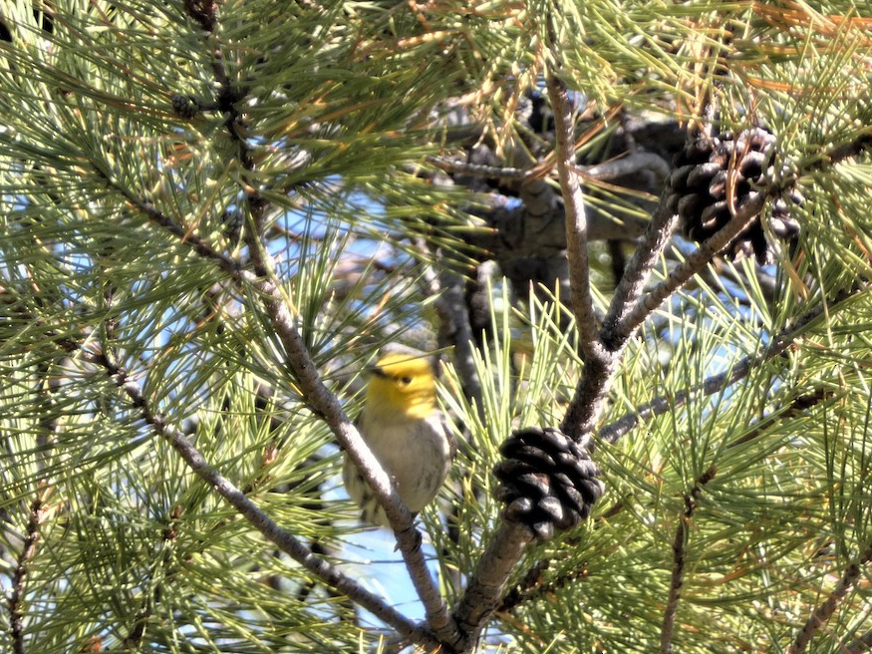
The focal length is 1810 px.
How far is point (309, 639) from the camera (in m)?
1.133
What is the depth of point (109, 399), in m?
0.933
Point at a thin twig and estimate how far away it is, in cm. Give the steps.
Pixel: (255, 513)
Edges: (86, 355), (435, 645)
Size in the image = √((435 - 86)² + (645 - 355)²) = 454 px
Physical size ≈ 23.2 cm
Distance from the camera = focal length × physical size / size in the image = 1810 × 23.2 / 454 = 92.5 cm
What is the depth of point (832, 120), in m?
0.787
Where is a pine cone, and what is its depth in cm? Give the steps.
Pixel: (727, 190)
Edges: (692, 139), (778, 253)
Size in the image = √((778 - 692)² + (253 - 139)²) = 143 px
Physical size ≈ 6.8 cm
Distance from the camera = focal length × physical size / size in the image = 1810 × 6.8 / 143 = 86.1 cm
